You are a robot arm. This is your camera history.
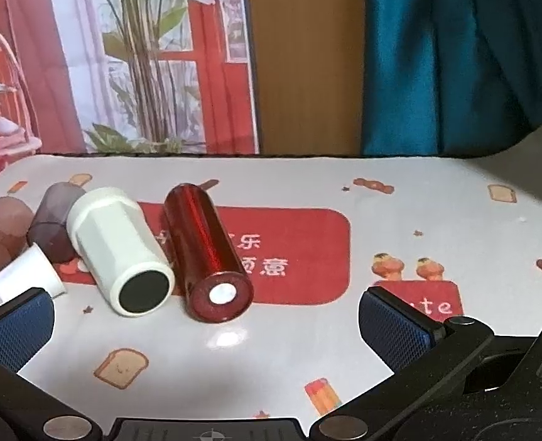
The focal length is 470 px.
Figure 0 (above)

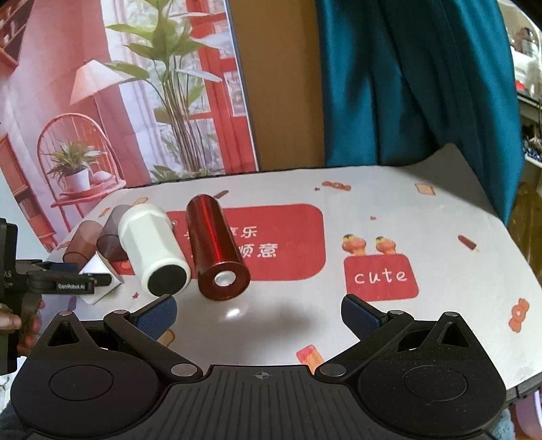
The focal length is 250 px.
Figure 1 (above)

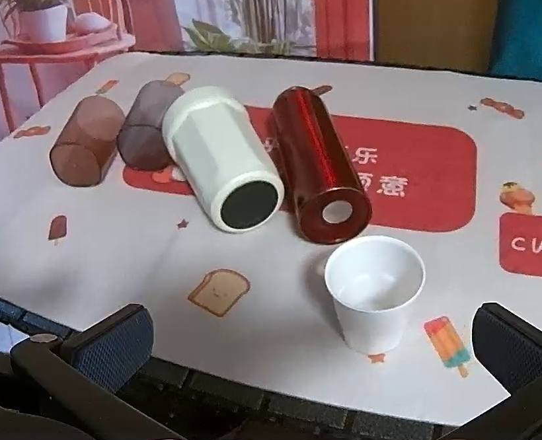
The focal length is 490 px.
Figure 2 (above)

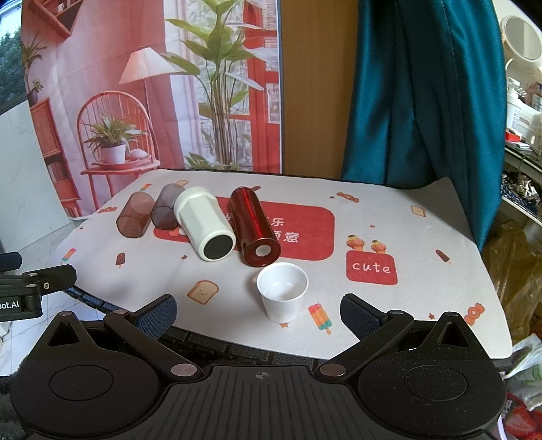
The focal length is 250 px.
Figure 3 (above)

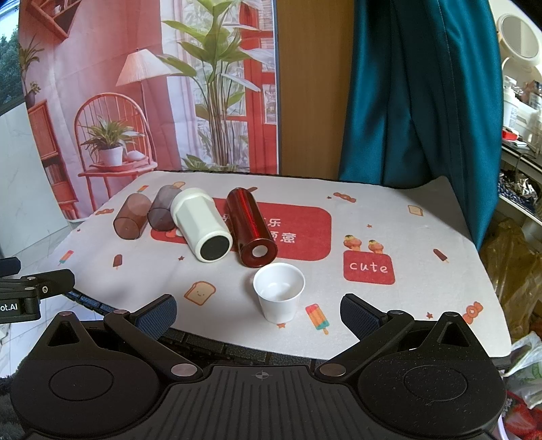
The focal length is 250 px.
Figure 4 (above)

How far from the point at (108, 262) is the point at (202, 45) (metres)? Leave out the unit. 0.737
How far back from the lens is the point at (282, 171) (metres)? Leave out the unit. 0.933
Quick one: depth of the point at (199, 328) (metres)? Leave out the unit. 0.339
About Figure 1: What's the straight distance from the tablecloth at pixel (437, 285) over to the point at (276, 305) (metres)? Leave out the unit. 0.209
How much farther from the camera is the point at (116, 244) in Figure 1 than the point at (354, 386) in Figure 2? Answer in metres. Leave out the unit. 0.054
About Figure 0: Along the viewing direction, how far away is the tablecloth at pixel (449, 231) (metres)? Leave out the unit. 0.550
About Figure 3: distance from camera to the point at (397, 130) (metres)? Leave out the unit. 0.505
